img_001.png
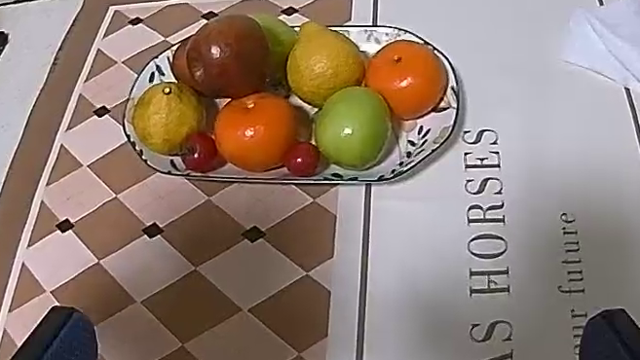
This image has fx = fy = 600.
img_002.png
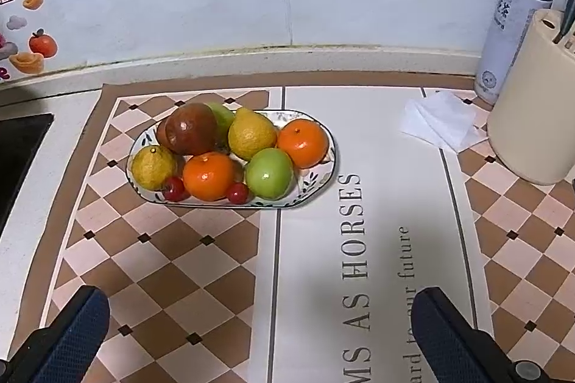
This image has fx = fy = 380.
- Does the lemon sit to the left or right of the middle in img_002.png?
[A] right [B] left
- B
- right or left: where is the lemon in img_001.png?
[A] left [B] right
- A
